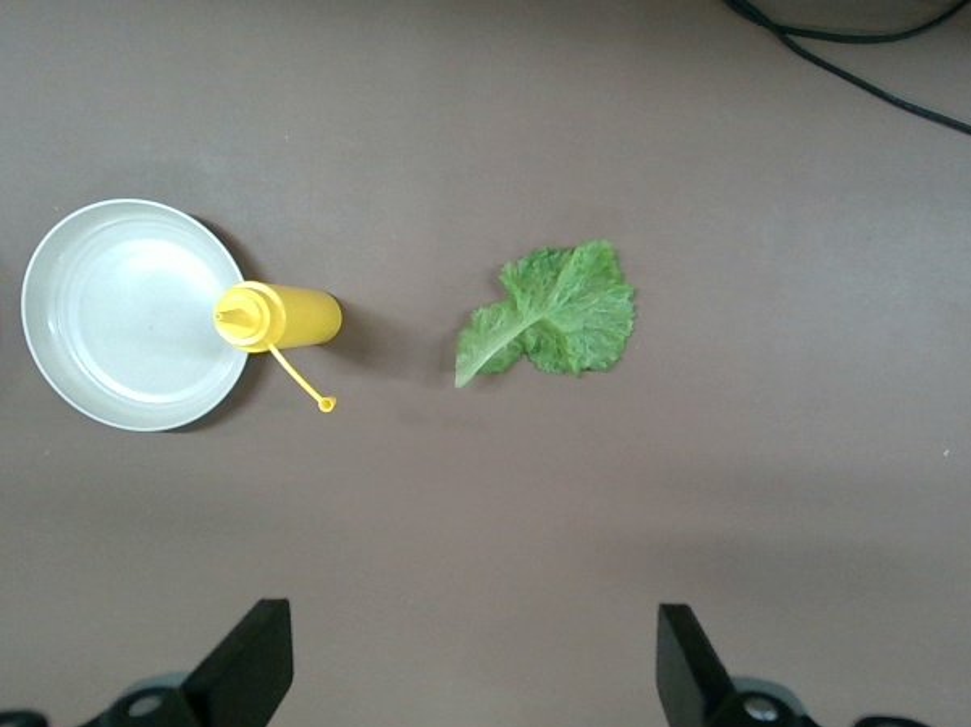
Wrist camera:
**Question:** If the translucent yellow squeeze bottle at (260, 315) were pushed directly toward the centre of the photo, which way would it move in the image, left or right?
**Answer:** Right

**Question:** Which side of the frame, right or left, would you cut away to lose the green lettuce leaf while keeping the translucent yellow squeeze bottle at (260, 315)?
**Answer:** Right

